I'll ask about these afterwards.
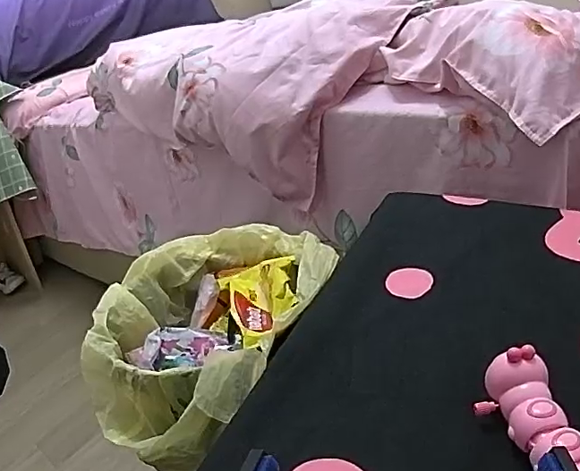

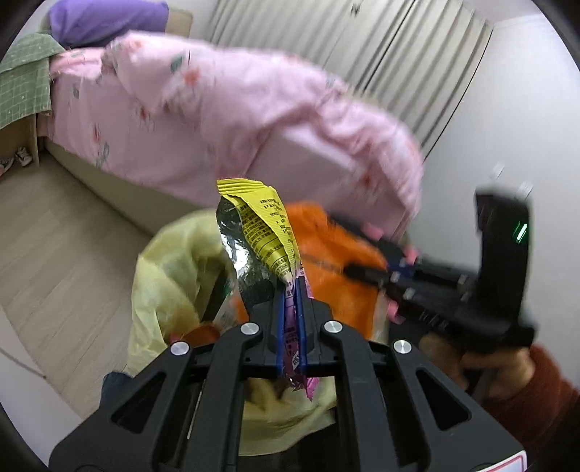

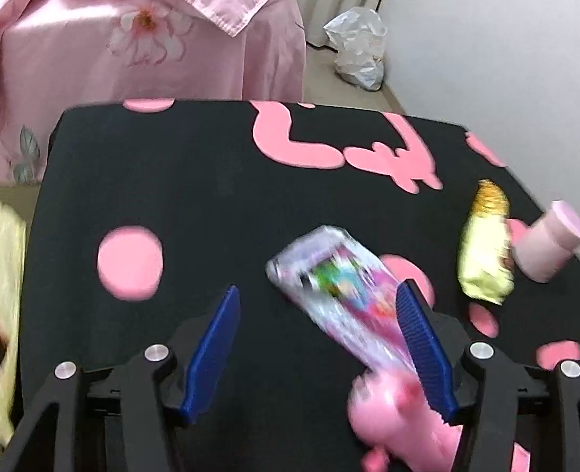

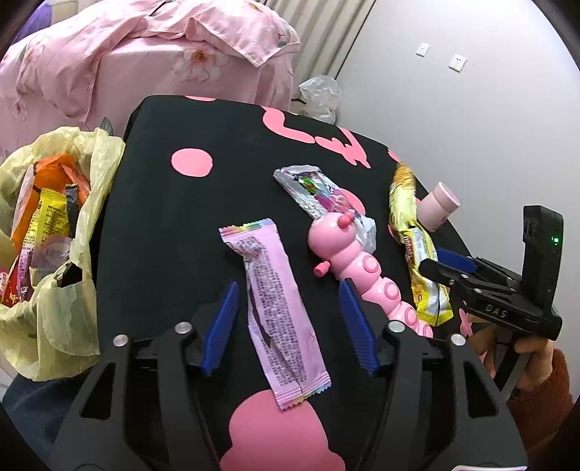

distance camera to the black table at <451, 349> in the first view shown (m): 0.353
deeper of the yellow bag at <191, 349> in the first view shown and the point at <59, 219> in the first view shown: point at <59, 219> in the first view shown
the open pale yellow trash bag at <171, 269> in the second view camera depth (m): 0.187
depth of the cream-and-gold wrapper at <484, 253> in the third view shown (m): 0.203
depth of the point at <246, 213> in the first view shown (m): 0.983
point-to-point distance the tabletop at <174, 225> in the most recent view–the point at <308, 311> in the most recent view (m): 0.105
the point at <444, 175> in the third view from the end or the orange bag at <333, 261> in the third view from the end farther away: point at <444, 175> in the third view from the end
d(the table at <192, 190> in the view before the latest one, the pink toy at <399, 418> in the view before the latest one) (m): 0.178
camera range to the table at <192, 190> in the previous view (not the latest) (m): 0.207
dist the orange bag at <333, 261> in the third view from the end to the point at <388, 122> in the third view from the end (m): 0.413
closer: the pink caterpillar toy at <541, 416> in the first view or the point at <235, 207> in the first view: pink caterpillar toy at <541, 416> in the first view
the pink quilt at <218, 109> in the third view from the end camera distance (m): 0.351
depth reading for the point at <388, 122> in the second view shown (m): 0.431
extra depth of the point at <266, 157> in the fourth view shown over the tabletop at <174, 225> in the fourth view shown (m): 0.093
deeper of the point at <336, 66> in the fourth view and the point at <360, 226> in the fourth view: point at <336, 66> in the fourth view
